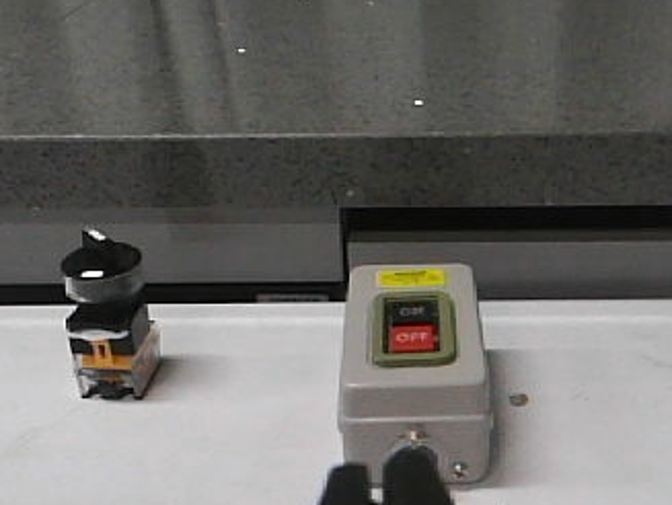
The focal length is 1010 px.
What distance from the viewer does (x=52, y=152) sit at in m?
0.502

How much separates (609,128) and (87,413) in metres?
0.276

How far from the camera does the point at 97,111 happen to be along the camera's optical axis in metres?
0.536

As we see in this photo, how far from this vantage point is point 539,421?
43.1 centimetres

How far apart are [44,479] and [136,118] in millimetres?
197

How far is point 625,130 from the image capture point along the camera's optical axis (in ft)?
1.565

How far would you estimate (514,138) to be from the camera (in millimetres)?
481

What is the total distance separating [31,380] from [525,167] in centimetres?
25.5

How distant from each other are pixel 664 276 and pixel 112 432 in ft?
0.940

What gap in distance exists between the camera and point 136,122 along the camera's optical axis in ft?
1.705

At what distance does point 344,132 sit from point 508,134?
3.14 inches

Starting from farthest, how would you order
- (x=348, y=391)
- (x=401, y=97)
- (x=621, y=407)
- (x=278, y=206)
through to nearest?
(x=401, y=97) → (x=278, y=206) → (x=621, y=407) → (x=348, y=391)

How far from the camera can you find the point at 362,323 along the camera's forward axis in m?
0.417

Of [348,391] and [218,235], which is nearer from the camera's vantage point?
[348,391]

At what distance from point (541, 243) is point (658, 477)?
0.510 ft

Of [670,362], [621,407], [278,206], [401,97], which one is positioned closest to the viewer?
[621,407]

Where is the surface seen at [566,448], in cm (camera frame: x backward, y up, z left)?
(-41.4, -8.1, -9.5)

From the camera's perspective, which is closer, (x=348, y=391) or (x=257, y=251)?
(x=348, y=391)

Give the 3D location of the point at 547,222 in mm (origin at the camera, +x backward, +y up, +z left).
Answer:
(-516, 15, -109)

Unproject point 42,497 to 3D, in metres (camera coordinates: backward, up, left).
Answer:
(-0.404, -0.097, 0.116)

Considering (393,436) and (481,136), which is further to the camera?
(481,136)

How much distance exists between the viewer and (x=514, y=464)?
40.6 centimetres

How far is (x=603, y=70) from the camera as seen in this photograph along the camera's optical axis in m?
0.572
